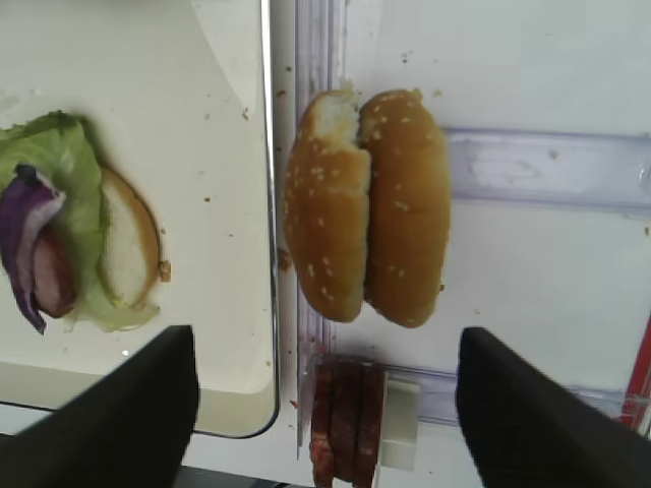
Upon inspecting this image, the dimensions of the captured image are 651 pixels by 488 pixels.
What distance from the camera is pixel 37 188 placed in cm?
21.4

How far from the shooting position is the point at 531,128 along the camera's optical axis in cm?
21.6

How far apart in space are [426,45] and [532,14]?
0.138ft

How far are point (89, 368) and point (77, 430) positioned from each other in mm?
270

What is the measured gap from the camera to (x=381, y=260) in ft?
0.504

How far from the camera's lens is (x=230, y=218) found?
25.5cm

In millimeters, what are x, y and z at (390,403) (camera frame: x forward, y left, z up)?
(259, -32, -91)

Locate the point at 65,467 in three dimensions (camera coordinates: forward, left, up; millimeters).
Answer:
(65, 34, -31)

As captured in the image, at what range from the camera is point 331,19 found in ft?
0.699

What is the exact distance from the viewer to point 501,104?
21.4 cm

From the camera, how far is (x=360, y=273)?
0.151 m

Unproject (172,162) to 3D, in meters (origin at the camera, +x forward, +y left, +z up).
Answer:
(0.248, 0.078, 0.033)

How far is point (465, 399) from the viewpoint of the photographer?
113 mm

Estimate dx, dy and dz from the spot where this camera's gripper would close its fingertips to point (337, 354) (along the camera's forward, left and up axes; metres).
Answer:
(0.159, -0.005, -0.037)

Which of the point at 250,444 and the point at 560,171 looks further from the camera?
the point at 250,444

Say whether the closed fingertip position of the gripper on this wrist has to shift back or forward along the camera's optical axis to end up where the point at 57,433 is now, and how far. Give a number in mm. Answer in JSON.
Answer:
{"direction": "back", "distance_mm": 46}

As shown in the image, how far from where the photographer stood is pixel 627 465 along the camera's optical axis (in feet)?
0.215

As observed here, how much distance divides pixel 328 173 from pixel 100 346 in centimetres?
22.7

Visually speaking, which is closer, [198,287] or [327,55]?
[327,55]

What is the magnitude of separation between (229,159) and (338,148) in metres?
0.108

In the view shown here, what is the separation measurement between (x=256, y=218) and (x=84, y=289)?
3.66 inches

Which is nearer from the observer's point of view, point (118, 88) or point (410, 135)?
point (410, 135)

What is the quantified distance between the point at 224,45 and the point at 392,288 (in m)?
0.138

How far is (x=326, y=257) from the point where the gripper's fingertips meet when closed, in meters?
0.039

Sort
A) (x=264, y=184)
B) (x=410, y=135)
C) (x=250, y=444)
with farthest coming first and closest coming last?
(x=250, y=444)
(x=264, y=184)
(x=410, y=135)

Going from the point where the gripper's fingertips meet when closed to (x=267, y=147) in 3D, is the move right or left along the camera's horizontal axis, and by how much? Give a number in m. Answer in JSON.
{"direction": "left", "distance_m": 0.029}

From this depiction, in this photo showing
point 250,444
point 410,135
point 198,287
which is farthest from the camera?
point 250,444
